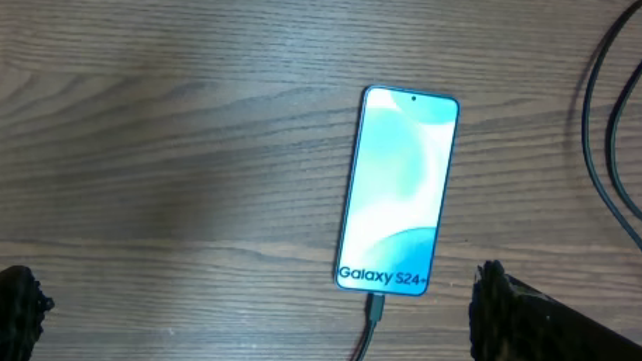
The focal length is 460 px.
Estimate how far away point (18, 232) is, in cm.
33.2
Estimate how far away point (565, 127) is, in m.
0.366
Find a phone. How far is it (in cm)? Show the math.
Location: (409, 118)
Endpoints: (380, 293), (413, 92)
Span in the image = √((413 − 380)² + (293 − 92)²) = 204 px
Real span ≈ 15.7 cm
Distance from the camera = focal length × real span / span in the image = 460 × 15.7 / 204 = 35.4 cm
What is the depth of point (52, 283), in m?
0.338
